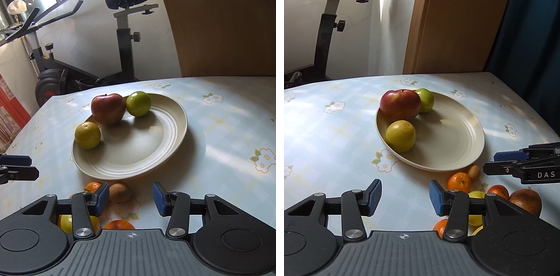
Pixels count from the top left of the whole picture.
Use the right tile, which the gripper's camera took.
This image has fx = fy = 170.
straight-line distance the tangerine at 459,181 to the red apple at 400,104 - 147 mm
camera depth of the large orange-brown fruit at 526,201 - 195 mm
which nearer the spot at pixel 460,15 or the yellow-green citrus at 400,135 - the yellow-green citrus at 400,135
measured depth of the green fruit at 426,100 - 315 mm
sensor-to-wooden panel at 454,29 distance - 434 mm
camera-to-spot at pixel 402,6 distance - 455 mm
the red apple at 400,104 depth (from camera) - 267 mm
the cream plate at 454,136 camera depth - 317 mm
